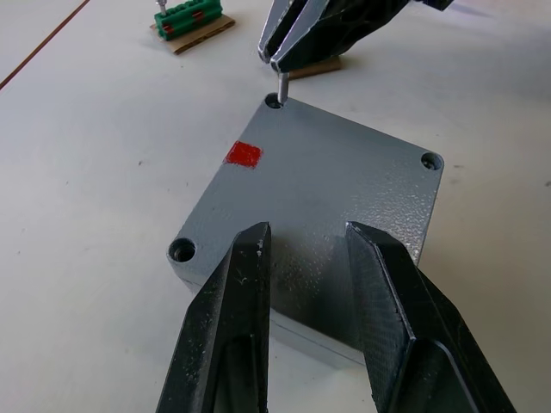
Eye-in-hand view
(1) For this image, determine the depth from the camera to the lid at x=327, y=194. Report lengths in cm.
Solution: I'd say 11.4 cm.
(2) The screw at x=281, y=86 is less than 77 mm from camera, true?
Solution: No
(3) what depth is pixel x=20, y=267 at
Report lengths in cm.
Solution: Roughly 15.1 cm from the viewpoint.
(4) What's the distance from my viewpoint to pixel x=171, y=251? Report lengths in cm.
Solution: Maybe 10.1 cm.
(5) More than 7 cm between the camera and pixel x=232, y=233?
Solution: Yes
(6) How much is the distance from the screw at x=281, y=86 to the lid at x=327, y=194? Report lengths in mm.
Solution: About 45 mm.
